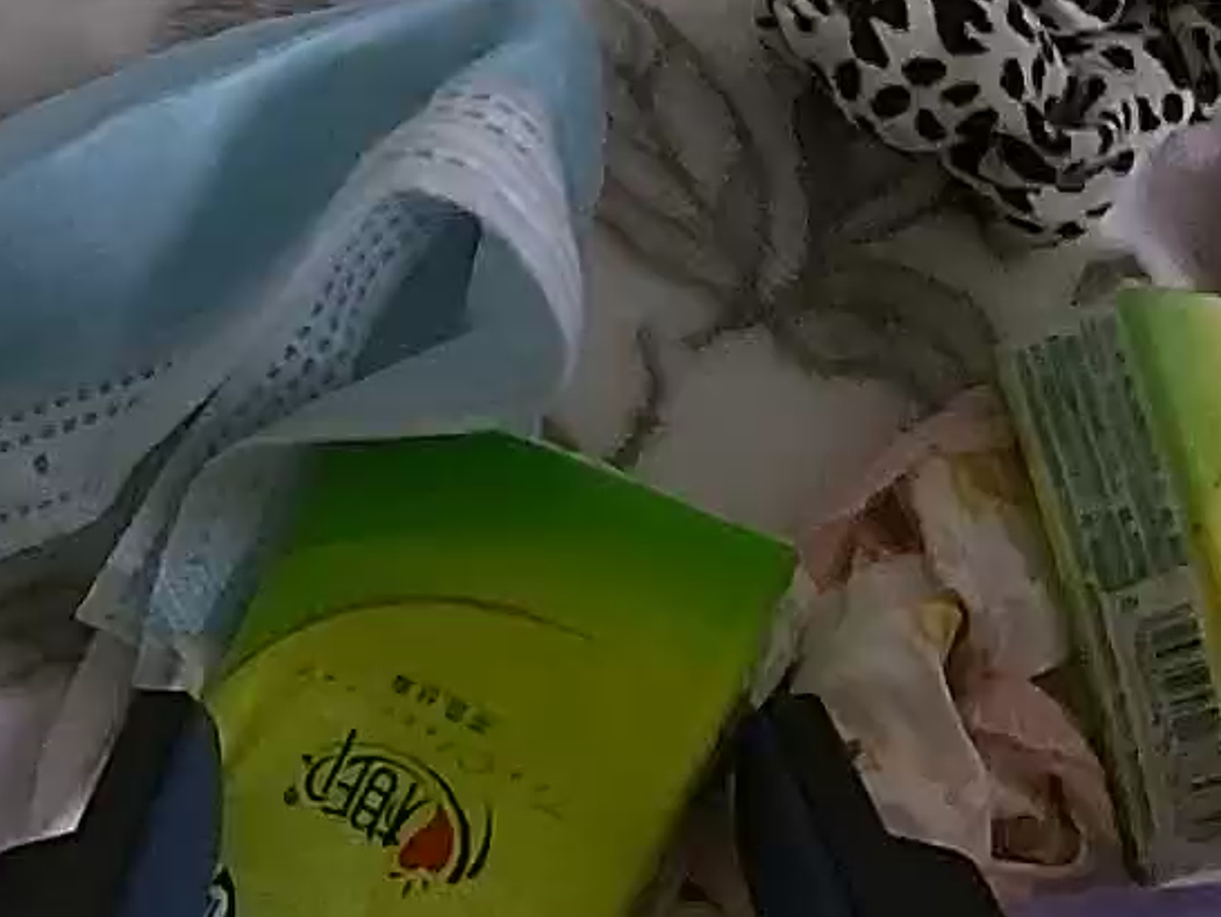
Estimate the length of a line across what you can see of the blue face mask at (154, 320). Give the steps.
Physical size ≈ 4.8 cm
Edges: (62, 96), (255, 566)
Size in pixels = sqrt((255 - 62)^2 + (566 - 96)^2) = 508 px
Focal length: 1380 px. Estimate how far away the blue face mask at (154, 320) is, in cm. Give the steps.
Distance = focal length * physical size / size in pixels = 1380 * 4.8 / 508 = 13.0 cm
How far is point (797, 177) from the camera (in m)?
0.17
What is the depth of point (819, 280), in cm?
17.1
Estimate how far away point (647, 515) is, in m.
0.12
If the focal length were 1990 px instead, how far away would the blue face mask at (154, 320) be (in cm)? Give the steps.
Distance = focal length * physical size / size in pixels = 1990 * 4.8 / 508 = 18.8 cm
